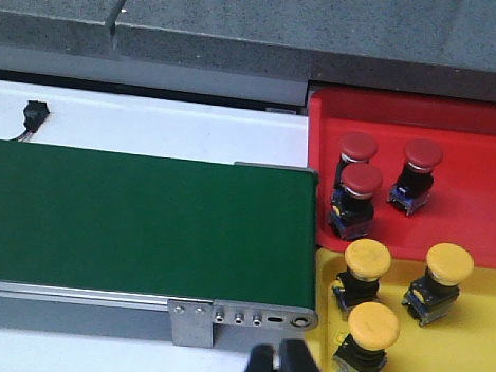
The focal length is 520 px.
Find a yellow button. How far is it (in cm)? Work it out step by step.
Pixel: (374, 322)
Edge pixels: (349, 326), (399, 326)
Apparent span = 399 - 349 = 50 px
Real span ~ 3.6 cm
Depth = focal length * real span / apparent span = 520 * 3.6 / 50 = 37.4 cm
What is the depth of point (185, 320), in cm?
40.7
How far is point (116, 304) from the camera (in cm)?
39.5
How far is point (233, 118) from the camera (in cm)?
63.3
